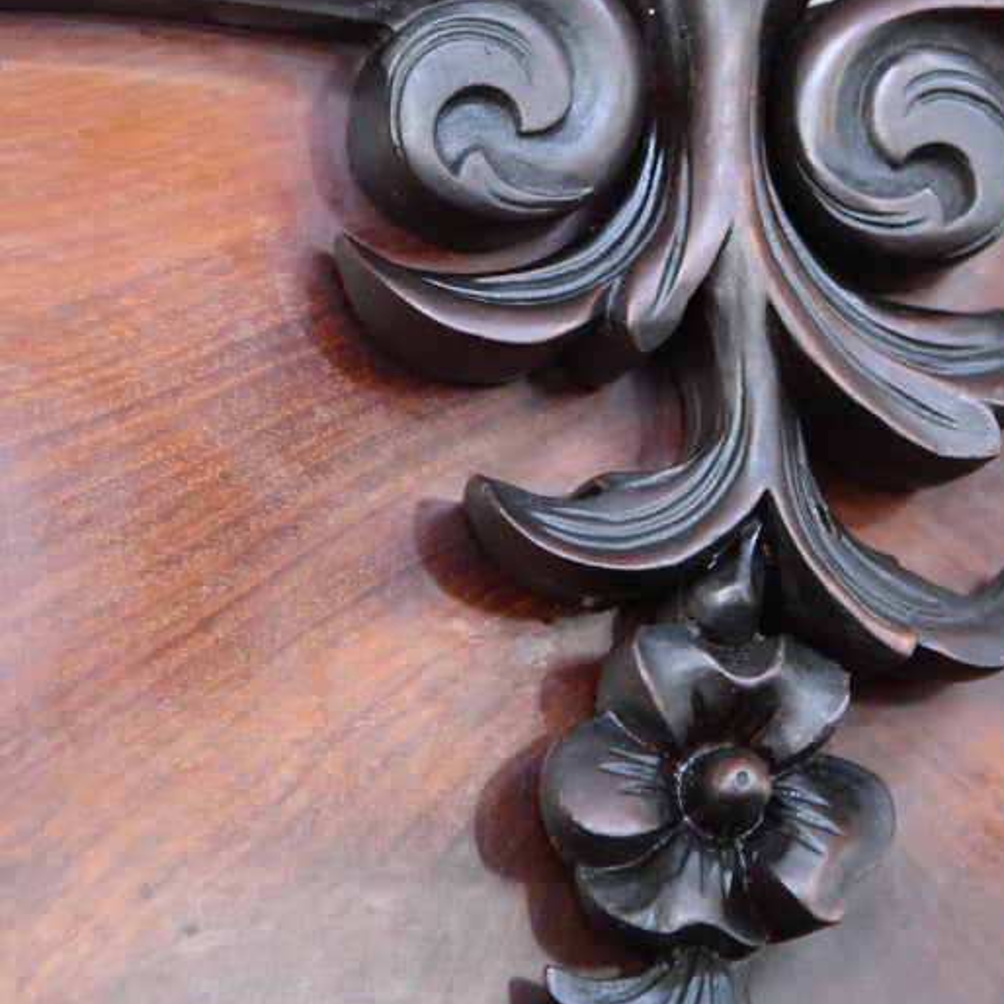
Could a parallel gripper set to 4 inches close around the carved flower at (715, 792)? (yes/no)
yes
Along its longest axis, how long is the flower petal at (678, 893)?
1.4 inches
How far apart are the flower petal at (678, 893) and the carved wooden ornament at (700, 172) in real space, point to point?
5.8 inches
